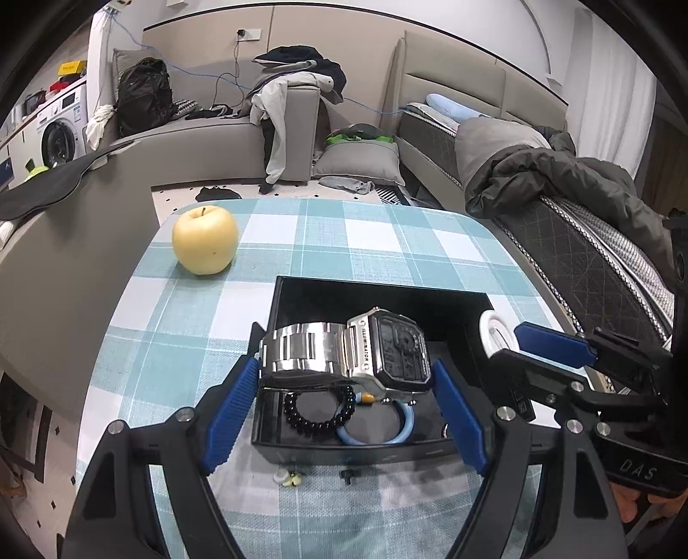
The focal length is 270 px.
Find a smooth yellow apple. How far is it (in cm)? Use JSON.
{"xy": [204, 233], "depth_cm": 22.8}
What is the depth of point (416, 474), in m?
0.16
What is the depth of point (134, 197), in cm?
28.3
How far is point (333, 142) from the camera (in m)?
1.40
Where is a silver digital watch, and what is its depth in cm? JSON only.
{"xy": [378, 352], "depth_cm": 9.7}
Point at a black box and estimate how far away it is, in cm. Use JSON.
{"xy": [447, 317], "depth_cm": 22.4}
